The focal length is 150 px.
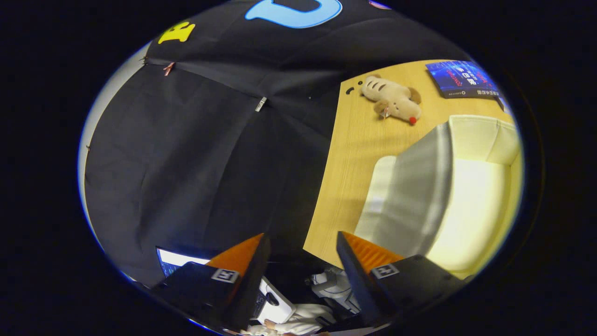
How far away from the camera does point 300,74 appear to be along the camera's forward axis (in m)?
0.61

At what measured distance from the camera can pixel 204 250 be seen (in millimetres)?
542

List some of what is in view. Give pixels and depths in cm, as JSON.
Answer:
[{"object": "wooden table", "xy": [354, 149], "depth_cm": 45.0}]

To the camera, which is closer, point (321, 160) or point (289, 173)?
point (289, 173)

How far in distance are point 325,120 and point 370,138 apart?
1.758 feet

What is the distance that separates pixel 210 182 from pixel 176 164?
0.19m

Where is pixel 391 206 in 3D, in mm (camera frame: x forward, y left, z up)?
(285, -191, -80)

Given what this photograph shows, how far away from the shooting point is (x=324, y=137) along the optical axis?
3.225ft

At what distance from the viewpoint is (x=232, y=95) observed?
2.111 feet

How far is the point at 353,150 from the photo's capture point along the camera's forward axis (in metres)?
0.45

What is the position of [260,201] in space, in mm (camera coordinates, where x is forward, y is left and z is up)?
(732, 211, -158)

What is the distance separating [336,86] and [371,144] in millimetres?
501

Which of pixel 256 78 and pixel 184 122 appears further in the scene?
pixel 256 78

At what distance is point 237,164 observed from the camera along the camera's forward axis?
0.68 metres

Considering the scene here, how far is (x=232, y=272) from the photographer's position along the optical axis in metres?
0.07

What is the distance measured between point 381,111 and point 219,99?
727 millimetres

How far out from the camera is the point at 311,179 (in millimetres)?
915

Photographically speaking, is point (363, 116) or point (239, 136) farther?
point (239, 136)
